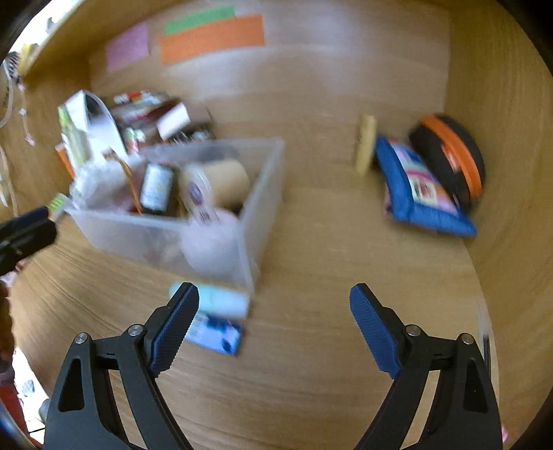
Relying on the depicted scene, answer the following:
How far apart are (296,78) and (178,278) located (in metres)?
0.337

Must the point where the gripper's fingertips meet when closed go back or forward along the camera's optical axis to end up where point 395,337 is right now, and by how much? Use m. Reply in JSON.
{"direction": "back", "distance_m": 0.067}

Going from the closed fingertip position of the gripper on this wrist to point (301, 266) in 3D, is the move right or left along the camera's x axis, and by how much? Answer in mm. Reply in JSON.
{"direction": "right", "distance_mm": 27}

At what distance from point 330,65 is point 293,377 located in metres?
0.398

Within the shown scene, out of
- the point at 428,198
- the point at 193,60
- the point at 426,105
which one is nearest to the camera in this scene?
the point at 428,198

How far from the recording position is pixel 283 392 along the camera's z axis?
120 mm

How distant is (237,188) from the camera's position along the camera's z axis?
23.9cm

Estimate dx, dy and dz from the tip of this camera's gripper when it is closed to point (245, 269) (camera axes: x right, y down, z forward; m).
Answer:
(-0.021, -0.008, 0.028)

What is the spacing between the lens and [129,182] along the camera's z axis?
18.8cm

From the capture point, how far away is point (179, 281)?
0.193 metres

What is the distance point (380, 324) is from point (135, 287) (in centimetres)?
22.1

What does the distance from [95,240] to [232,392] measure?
247 millimetres

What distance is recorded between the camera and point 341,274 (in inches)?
7.62

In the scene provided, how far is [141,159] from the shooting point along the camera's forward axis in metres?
0.198

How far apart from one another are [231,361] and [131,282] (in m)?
0.140

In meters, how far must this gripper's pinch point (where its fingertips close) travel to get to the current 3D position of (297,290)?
0.061

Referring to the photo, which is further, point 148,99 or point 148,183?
point 148,99

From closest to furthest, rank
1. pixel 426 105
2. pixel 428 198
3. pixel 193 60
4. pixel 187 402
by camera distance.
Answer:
pixel 187 402, pixel 428 198, pixel 426 105, pixel 193 60

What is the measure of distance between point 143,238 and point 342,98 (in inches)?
13.59

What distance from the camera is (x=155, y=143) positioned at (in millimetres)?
329

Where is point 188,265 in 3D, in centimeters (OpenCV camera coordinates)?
(-7.6, 3.2, 18.0)

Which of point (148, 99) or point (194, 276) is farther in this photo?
point (148, 99)

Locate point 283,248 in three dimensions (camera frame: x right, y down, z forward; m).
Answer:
(0.011, 0.018, 0.222)

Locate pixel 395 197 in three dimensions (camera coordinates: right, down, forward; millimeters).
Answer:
(133, -36, 203)

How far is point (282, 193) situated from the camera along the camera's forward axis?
0.962 feet

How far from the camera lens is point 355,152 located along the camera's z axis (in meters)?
0.349

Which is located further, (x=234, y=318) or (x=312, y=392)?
(x=234, y=318)
